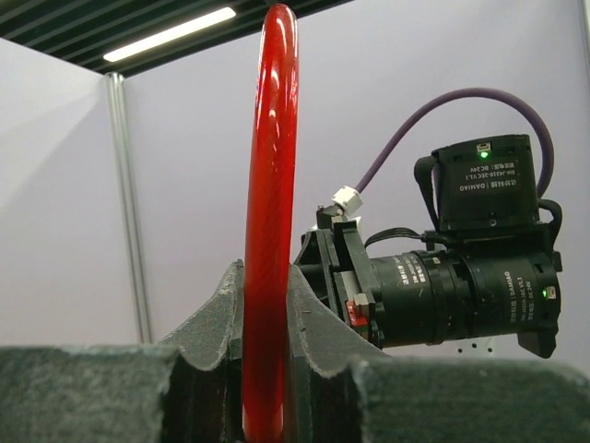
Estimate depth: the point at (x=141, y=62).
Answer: 325.6 centimeters
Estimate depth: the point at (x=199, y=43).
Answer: 310.0 centimeters
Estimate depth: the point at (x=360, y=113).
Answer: 82.2 centimeters
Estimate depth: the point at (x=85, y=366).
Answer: 3.3 centimeters
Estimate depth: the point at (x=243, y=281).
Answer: 11.6 centimeters
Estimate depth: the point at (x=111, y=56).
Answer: 307.2 centimeters
